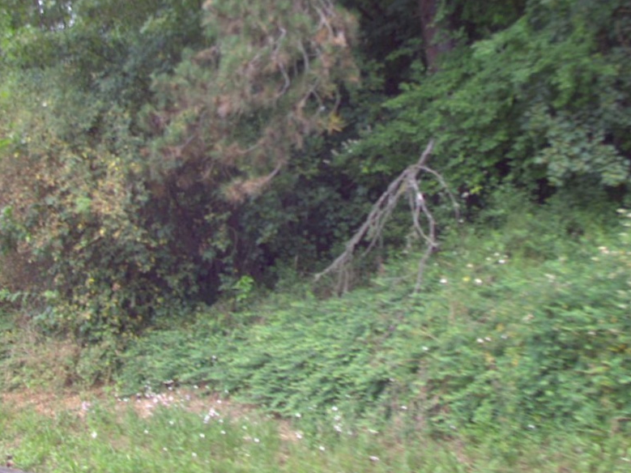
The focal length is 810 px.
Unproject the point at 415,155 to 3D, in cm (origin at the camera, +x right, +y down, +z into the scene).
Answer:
(108, -87, 938)

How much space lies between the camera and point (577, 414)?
216 inches

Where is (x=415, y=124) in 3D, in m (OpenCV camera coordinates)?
(0.97, -1.08, 8.43)

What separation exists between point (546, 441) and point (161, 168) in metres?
4.34

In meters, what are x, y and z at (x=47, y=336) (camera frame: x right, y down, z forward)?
(-2.91, 1.04, 8.43)

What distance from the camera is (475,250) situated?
7699mm

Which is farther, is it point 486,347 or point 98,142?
point 98,142

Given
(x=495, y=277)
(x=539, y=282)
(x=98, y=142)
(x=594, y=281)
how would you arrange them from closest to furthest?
(x=594, y=281) → (x=539, y=282) → (x=495, y=277) → (x=98, y=142)

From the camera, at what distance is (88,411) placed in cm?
752

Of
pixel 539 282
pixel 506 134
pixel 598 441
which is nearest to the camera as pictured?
pixel 598 441

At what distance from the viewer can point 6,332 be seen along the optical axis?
920 cm

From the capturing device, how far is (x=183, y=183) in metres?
7.86

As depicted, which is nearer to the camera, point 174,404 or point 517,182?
point 174,404

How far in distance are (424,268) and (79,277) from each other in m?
3.40

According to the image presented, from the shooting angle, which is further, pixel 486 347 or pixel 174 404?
pixel 174 404

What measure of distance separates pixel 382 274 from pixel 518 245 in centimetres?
152

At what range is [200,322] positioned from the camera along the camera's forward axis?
8170mm

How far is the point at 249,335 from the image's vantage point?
779cm

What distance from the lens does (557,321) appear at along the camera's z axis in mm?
5696

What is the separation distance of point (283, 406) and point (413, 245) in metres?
2.15

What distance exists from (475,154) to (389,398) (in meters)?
3.07

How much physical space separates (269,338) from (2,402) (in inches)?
137

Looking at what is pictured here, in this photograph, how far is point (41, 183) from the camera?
7.80m
